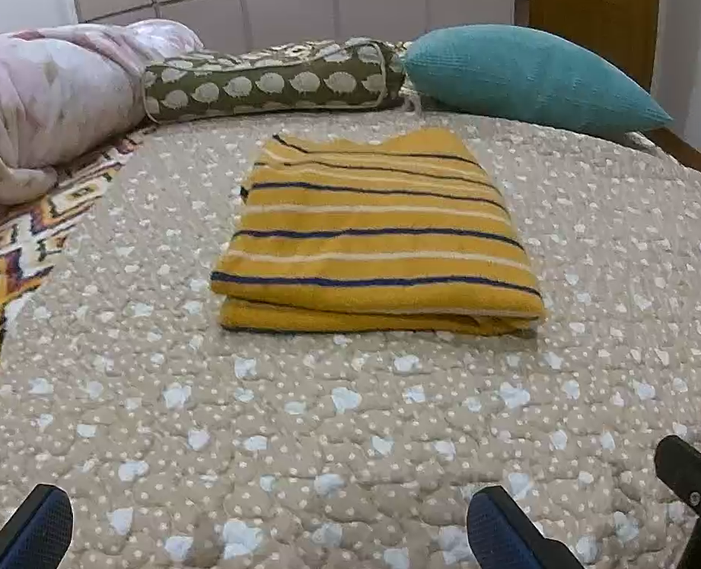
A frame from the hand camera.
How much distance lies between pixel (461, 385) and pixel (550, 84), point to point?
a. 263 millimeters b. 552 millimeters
b
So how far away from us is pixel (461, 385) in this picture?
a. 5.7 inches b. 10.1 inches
b
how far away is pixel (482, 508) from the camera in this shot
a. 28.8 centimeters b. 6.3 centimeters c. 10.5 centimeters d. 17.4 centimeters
c
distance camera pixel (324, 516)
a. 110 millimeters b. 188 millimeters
b
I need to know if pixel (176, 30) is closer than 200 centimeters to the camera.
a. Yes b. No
a
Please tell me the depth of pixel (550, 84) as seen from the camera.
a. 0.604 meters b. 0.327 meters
a
